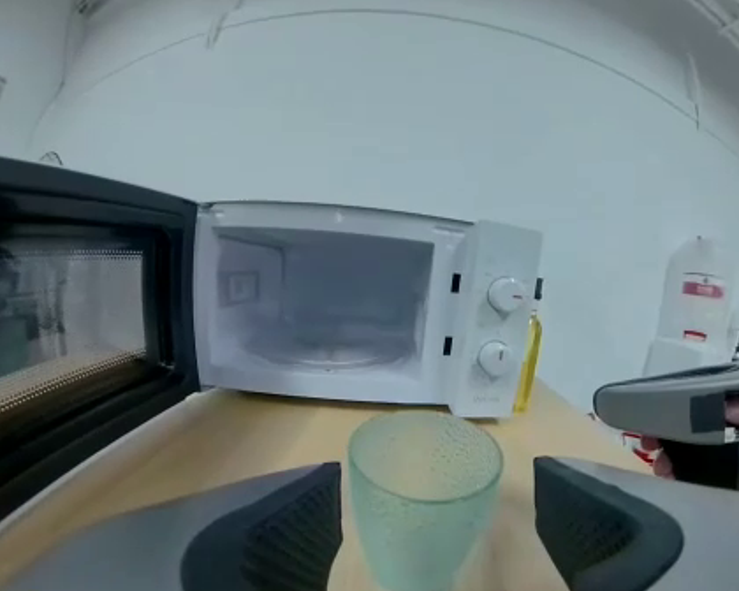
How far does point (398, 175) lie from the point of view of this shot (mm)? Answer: Its depth is about 939 millimetres.
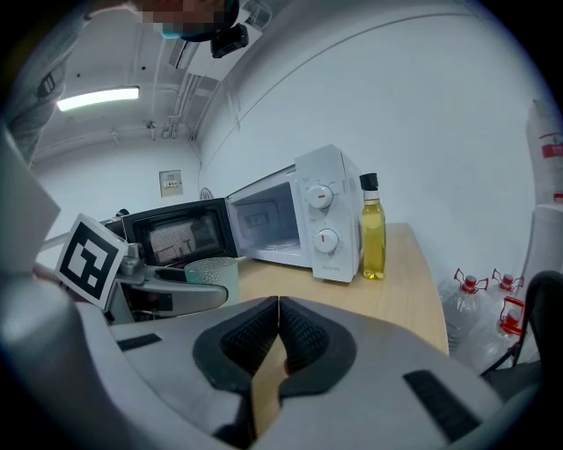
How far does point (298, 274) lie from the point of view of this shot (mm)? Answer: Its depth is about 309 millimetres.
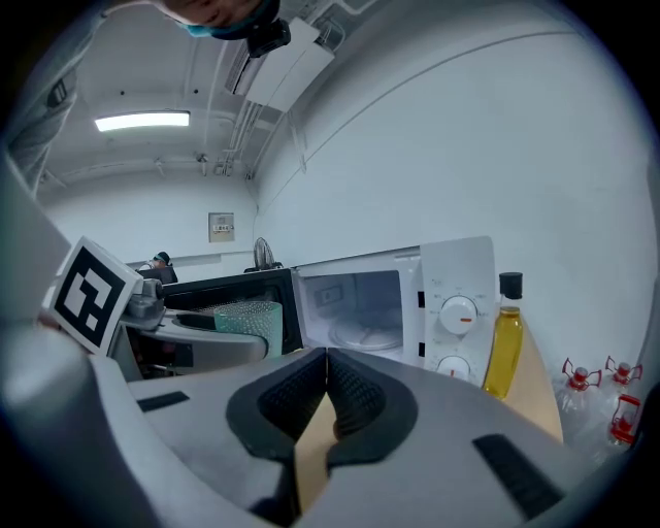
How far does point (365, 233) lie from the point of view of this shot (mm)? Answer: Its depth is about 1023 millimetres.
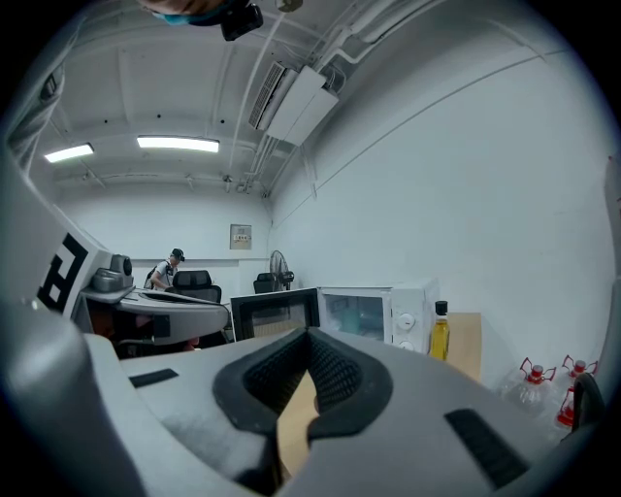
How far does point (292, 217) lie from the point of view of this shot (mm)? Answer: Its depth is about 2254 millimetres.
